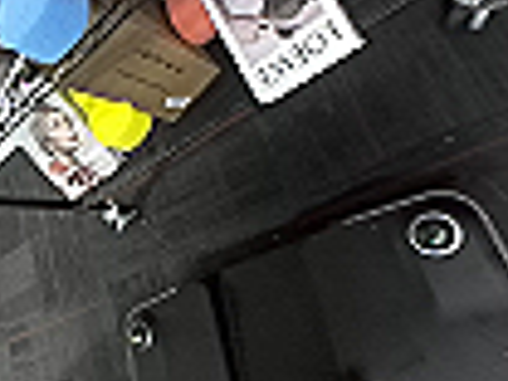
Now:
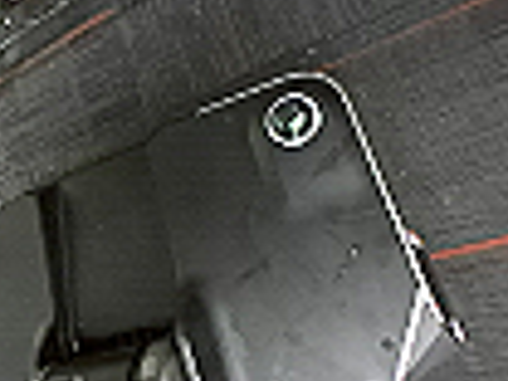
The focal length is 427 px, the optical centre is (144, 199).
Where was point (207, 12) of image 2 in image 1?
[340, 109]
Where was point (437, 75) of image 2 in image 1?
out of view
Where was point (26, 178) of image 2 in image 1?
[181, 254]
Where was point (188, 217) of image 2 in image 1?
[344, 312]
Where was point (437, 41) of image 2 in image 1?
out of view
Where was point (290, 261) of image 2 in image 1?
[446, 357]
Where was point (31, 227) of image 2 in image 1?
[204, 311]
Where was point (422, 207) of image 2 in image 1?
out of view
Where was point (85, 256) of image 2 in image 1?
[251, 336]
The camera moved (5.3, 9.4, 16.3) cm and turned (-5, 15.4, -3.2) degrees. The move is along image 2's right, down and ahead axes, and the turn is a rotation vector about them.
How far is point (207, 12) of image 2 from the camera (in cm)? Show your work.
In image 1: (340, 109)
Lens distortion: small
Without the rotation = (340, 109) rotated by (5, -15.4, 3.2) degrees = (221, 86)
Disparity in y = 86 - 12 = 74 px
Pixels from centre = 86 - 199 = -113 px
Depth = (focal length * move down - pixels from centre * move ahead) / disparity = (427 * 9.4 - (-113) * 16.3) / 74 = (4013.8 - (-1841.9)) / 74 = 5855.7 / 74 = 79.1 cm
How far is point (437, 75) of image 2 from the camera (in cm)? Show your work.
In image 1: out of view, so can't triangulate
Depth by eye: about 63.0 cm
